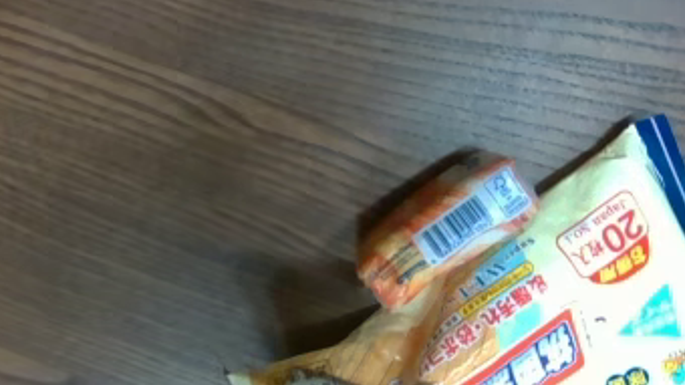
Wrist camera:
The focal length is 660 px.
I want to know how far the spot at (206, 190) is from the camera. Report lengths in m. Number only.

0.308

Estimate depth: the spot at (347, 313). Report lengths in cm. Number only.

31.5

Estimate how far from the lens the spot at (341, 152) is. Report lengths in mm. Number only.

305

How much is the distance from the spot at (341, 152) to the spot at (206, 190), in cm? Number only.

6.6

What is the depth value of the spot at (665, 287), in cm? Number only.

28.8

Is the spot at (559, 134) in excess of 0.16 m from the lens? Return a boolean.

true

